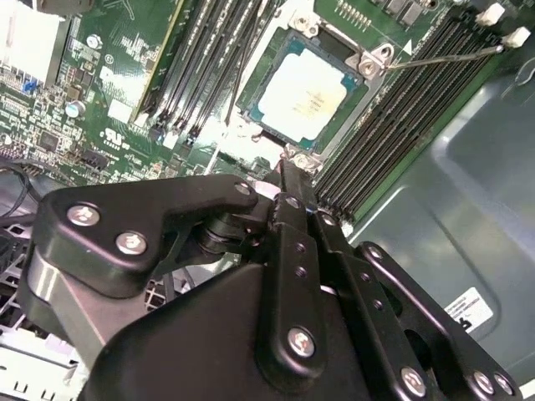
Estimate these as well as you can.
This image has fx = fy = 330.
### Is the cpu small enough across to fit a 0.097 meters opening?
Yep.

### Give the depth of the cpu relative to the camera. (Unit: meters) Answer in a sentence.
It's 0.198 meters away.

